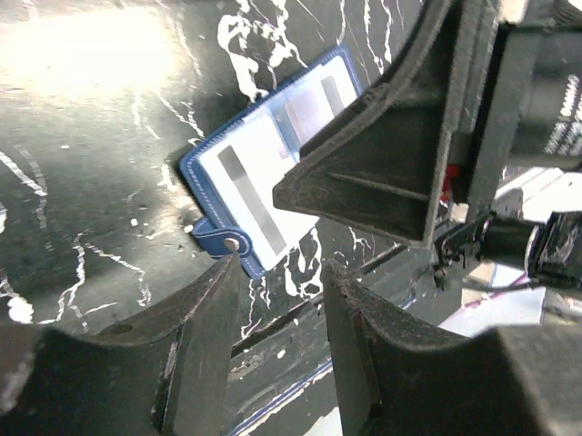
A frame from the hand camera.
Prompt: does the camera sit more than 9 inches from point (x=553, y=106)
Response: no

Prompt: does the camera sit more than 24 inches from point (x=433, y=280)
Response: no

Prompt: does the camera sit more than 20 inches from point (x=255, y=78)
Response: no

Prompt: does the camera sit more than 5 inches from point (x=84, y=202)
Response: yes

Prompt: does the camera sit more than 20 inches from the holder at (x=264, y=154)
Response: no

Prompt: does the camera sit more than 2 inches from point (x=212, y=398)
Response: yes

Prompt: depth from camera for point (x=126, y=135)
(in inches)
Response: 7.7 inches

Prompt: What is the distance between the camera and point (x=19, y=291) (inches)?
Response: 7.0 inches

